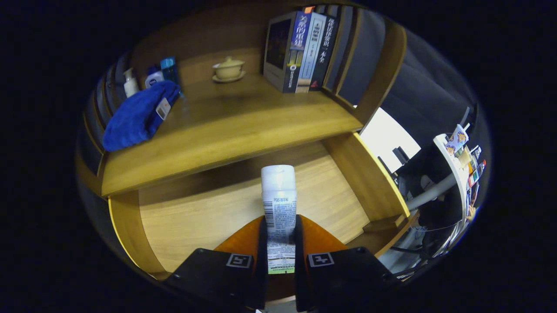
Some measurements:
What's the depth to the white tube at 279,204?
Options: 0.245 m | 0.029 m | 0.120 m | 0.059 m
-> 0.120 m
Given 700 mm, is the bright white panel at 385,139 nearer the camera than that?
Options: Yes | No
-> Yes
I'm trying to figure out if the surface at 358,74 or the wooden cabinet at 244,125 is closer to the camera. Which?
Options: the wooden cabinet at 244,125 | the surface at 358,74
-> the wooden cabinet at 244,125
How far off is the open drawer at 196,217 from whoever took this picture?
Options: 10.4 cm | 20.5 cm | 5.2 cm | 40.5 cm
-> 20.5 cm
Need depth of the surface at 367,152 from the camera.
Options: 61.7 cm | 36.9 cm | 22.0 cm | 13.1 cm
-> 22.0 cm
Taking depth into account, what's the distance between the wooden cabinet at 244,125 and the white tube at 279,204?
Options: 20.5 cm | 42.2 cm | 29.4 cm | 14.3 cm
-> 14.3 cm
